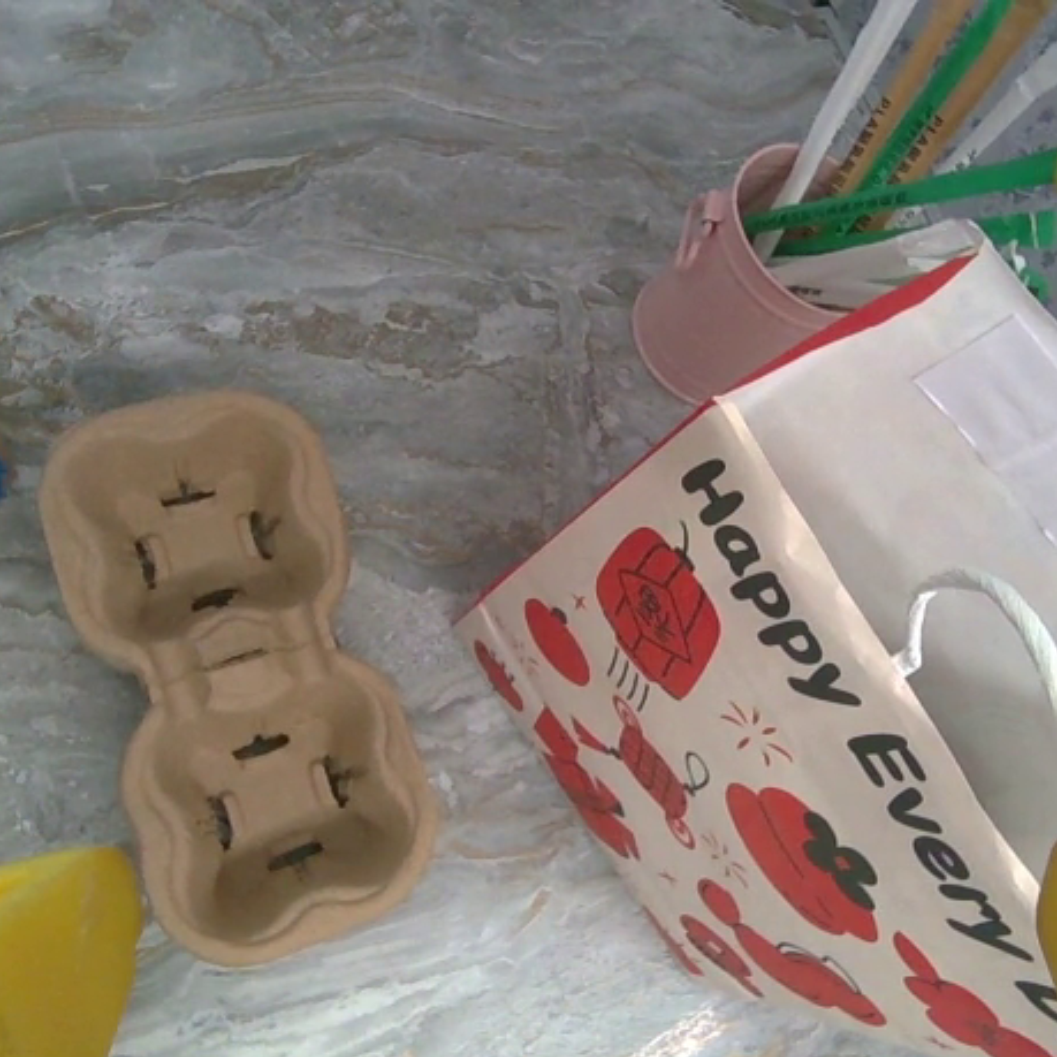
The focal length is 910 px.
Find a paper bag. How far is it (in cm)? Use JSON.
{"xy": [791, 692], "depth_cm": 22.6}
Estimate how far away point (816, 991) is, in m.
0.316
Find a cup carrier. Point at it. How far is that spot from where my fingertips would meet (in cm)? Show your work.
Where the fingertips would meet: at (583, 894), depth ≈ 9.3 cm
Cup carrier: at (238, 668), depth ≈ 33.5 cm
Forward = object depth - fingertip depth = 33.5 - 9.3 = 24.2 cm
Right of the fingertips ≈ -12.5 cm
Down from the fingertips ≈ 0.8 cm
Straight-line distance = √(forward² + right² + down²) = √(24.2² + (-12.5)² + 0.8²) = 27.2 cm
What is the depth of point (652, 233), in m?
0.550
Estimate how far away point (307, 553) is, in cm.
36.9
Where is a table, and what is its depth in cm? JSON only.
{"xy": [284, 185], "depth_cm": 46.7}
